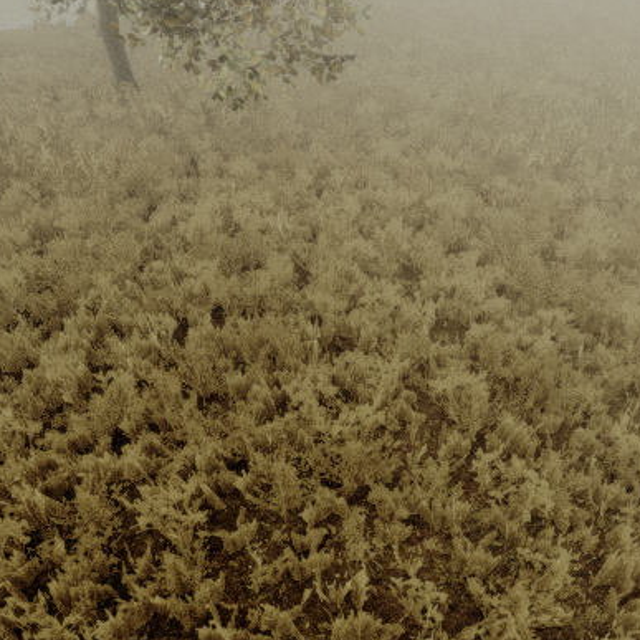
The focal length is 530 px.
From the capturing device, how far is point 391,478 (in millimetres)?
4515

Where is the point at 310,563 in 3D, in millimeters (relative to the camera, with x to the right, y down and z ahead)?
(-75, 1815, 3754)

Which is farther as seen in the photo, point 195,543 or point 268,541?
point 268,541

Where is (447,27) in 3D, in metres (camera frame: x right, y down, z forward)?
(3.67, -8.30, 16.19)

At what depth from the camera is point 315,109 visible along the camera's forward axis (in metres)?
12.0

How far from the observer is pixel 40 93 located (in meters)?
11.0

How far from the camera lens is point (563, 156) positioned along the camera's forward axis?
28.2ft

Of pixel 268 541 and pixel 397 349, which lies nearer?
pixel 268 541

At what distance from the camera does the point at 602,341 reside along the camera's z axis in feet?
19.5

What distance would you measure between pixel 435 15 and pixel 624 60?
6.17 m

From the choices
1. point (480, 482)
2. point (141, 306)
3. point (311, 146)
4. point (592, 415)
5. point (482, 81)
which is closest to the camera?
point (480, 482)

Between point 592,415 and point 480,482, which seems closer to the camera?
point 480,482

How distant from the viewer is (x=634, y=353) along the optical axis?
5220 millimetres

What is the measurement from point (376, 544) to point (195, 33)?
7394 mm

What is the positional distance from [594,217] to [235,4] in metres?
5.76

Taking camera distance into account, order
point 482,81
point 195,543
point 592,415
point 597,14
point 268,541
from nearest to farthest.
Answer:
1. point 195,543
2. point 268,541
3. point 592,415
4. point 482,81
5. point 597,14

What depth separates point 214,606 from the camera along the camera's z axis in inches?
140

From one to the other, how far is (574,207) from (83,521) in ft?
25.9

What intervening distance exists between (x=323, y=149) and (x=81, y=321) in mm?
5410

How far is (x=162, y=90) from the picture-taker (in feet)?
40.3

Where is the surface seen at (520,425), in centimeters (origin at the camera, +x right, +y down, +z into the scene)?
(178, 96, 460)

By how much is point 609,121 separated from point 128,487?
1119 cm

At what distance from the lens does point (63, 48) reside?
14.6 m
